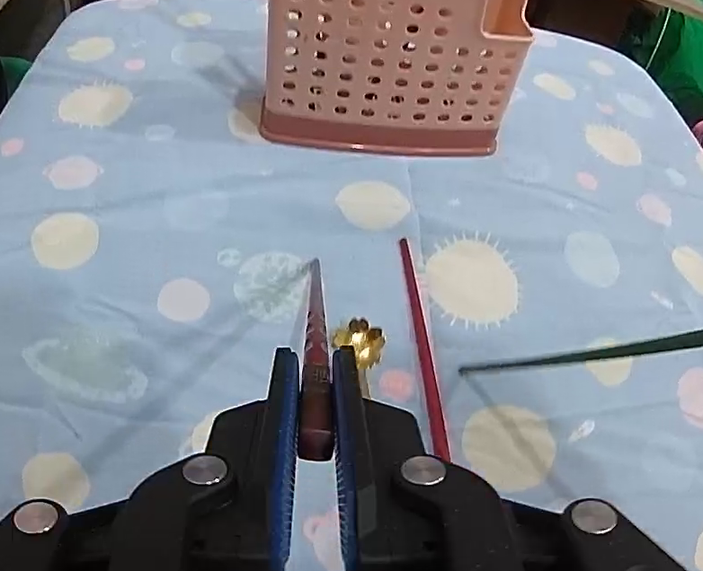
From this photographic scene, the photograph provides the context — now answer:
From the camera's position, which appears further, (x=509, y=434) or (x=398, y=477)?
(x=509, y=434)

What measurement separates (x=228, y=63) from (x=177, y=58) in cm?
4.7

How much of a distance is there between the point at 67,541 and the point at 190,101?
1.308 ft

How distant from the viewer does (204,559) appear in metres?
0.068

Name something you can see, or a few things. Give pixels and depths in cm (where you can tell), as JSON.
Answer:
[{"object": "small gold spoon", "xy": [359, 338]}, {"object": "pink perforated caddy", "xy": [386, 68], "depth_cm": 34.8}, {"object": "bench", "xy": [134, 176], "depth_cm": 35.3}, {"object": "dark red chopstick", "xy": [315, 320]}]

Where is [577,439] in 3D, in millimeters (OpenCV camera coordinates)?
(129, 91, 290)

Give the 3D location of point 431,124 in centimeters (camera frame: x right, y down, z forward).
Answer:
(5.9, -11.7, 39.1)

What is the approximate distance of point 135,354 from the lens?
0.280 metres

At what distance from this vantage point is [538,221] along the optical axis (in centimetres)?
38.3

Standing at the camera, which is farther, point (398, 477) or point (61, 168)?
point (61, 168)

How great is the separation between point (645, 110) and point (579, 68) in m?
0.089

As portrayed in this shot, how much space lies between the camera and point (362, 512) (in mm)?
75

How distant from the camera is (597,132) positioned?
46.9 centimetres

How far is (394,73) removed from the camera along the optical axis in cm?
35.2

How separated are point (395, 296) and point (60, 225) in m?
0.217

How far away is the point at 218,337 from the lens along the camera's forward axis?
296 mm

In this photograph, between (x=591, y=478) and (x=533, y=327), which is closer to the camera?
(x=591, y=478)

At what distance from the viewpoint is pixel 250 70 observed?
1.460 feet
